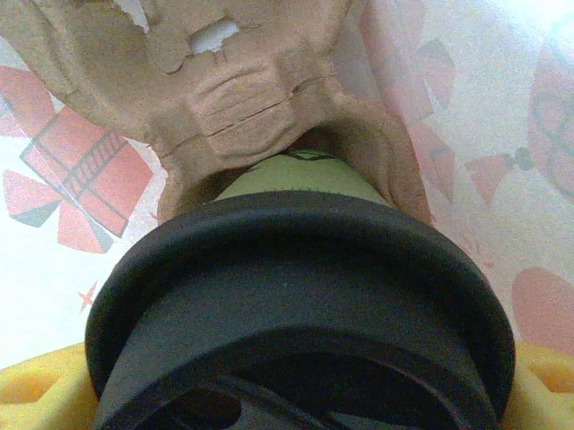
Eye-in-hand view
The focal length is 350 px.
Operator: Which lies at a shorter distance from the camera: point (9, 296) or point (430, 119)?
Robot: Point (430, 119).
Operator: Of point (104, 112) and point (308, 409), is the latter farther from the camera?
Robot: No.
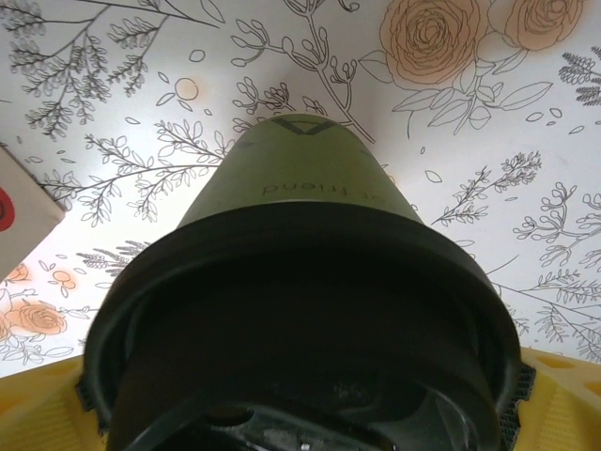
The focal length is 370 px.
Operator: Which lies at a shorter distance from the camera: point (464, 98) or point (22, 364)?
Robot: Point (464, 98).
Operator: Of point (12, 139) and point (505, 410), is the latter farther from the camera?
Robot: No.
